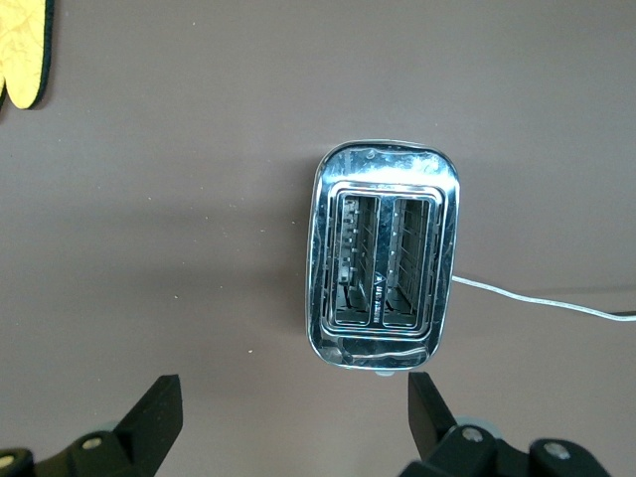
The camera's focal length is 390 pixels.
Can I get the width of the silver two-slot toaster?
Answer: 158 millimetres.
How long is the silver two-slot toaster physically?
Answer: 249 millimetres.
What's the distance to the silver two-slot toaster from the camera position?
Answer: 410 millimetres.
